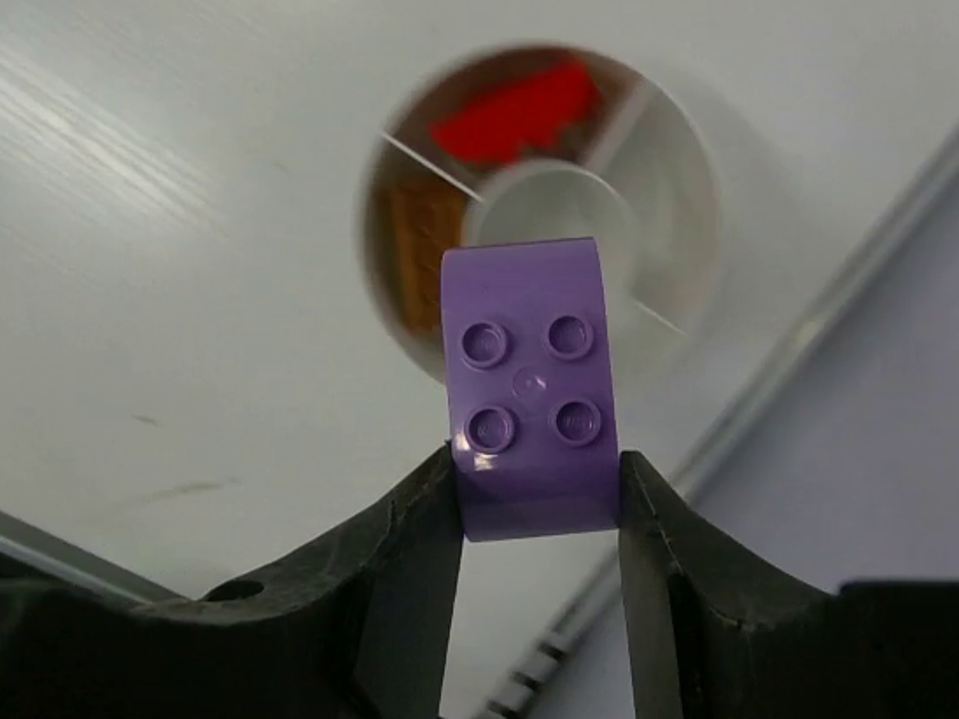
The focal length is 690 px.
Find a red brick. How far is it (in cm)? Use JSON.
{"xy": [517, 107], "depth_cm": 26.0}
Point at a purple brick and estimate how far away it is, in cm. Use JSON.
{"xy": [525, 378], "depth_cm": 13.1}
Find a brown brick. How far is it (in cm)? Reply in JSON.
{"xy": [417, 247], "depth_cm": 28.8}
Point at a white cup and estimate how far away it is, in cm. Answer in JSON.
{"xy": [692, 168], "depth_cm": 28.0}
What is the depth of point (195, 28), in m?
0.31
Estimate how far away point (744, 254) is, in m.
0.38
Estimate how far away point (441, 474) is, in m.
0.12
